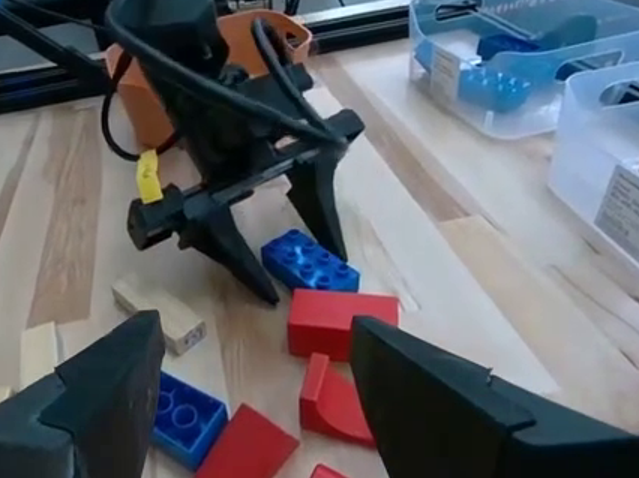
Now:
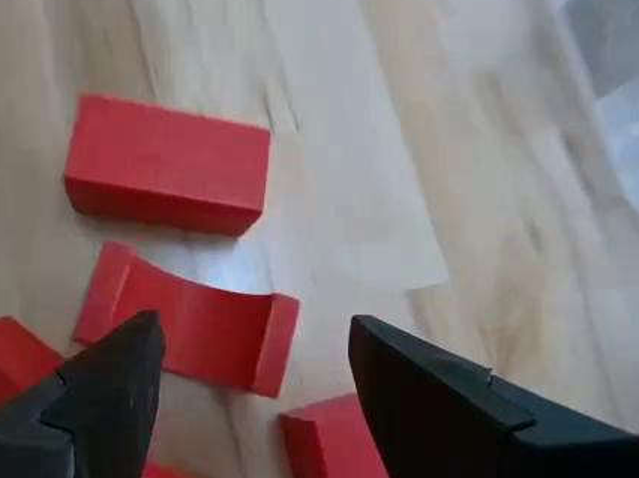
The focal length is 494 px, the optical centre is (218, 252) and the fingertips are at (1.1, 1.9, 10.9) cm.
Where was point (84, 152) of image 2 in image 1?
[297, 312]
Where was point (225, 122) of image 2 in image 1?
[368, 295]
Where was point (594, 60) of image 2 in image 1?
[629, 246]
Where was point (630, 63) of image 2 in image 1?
out of view
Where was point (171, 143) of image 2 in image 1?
[341, 305]
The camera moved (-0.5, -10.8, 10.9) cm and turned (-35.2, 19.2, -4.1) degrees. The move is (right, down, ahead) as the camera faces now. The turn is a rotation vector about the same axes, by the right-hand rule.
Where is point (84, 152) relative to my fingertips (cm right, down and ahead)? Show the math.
In image 1: (297, 312)
Lens distortion: small
Without the rotation = (297, 312) rotated by (35.2, -19.2, 4.1) degrees = (131, -17)
Shift in y = -17 - 152 = -169 px
Pixels from centre = -17 - 252 = -269 px
Depth = (focal length * move down - pixels from centre * move ahead) / shift = (494 * (-10.8) - (-269) * 10.9) / (-169) = (-5335.2 - (-2932.1)) / (-169) = -2403.1 / (-169) = 14.2 cm
Right of the camera = (x - centre x) * depth / focal length = (84 - 218) * 14.2 / 494 = -3.9 cm
Down from the camera = (y - centre y) * depth / focal length = (152 - 252) * 14.2 / 494 = -2.9 cm
Offset = (right, down, depth) - fingertips = (-3.9, -2.9, 14.2) - (1.1, 1.9, 10.9) = (-5.0, -4.8, 3.3) cm
If I closed now, would that point be between the fingertips? no
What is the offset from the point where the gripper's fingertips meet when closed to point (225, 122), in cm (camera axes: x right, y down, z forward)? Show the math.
In image 1: (368, 295)
Lens distortion: small
Without the rotation = (368, 295) rotated by (35.2, -19.2, 4.1) degrees = (210, -27)
Shift in y = -27 - 122 = -149 px
Pixels from centre = -27 - 252 = -279 px
Depth = (focal length * move down - pixels from centre * move ahead) / shift = (494 * (-10.8) - (-279) * 10.9) / (-149) = (-5335.2 - (-3041.1)) / (-149) = -2294.1 / (-149) = 15.4 cm
Right of the camera = (x - centre x) * depth / focal length = (225 - 218) * 15.4 / 494 = 0.2 cm
Down from the camera = (y - centre y) * depth / focal length = (122 - 252) * 15.4 / 494 = -4.1 cm
Offset = (right, down, depth) - fingertips = (0.2, -4.1, 15.4) - (1.1, 1.9, 10.9) = (-0.9, -6.0, 4.5) cm
If I closed now, would that point be between the fingertips? no
